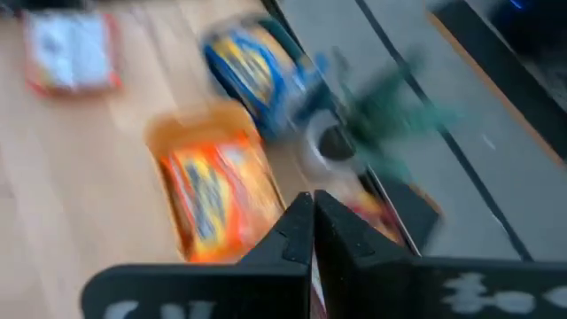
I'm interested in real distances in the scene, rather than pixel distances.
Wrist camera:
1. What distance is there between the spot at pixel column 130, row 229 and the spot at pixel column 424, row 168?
About 1562 mm.
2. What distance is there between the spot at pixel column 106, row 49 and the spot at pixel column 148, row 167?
About 199 mm.
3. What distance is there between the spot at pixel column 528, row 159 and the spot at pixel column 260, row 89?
About 2127 mm.
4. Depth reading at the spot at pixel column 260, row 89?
About 416 mm.
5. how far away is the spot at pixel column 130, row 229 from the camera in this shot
About 395 mm.
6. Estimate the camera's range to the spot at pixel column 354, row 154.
About 439 mm.
